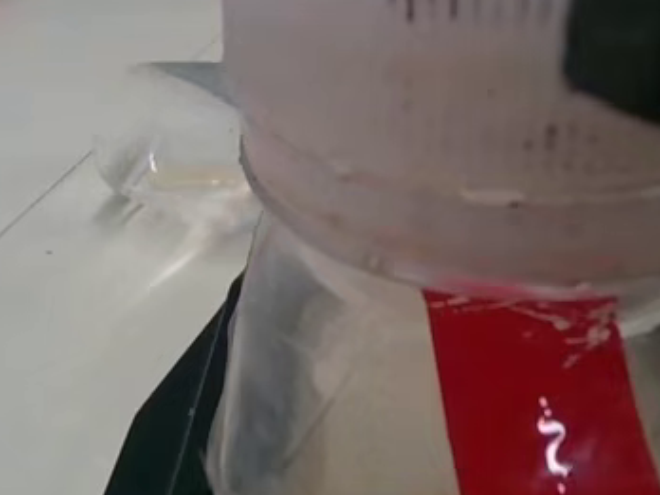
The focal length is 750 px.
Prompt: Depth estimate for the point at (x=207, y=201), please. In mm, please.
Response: Roughly 334 mm.

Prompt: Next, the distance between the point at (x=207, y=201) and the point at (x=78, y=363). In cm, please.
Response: Just about 9.4 cm.

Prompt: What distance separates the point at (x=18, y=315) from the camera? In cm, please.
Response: Estimated at 29.3 cm.

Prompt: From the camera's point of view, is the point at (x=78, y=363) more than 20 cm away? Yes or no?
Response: yes

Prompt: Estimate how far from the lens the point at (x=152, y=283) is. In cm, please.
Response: Roughly 30.3 cm.

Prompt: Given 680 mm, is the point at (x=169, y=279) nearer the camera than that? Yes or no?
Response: yes

